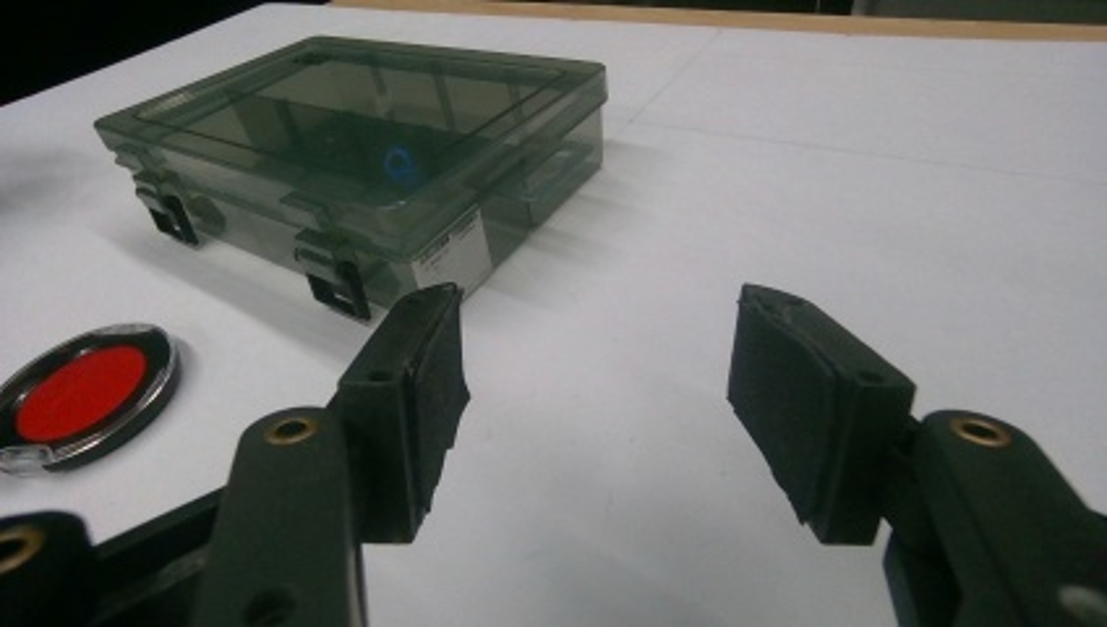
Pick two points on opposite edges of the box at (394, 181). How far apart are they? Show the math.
Real size ≈ 20.0 cm
Endpoints: (118, 157), (565, 196)
Size in the image = sqrt((565 - 118)^2 + (196 - 157)^2) = 449 px
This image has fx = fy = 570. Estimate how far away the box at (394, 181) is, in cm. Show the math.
Distance = focal length * real size / size in the image = 570 * 20.0 / 449 = 25.4 cm
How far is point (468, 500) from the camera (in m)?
0.153
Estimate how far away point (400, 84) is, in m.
0.313
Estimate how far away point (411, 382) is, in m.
0.074
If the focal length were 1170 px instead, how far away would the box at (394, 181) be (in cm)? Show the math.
Distance = focal length * real size / size in the image = 1170 * 20.0 / 449 = 52.1 cm
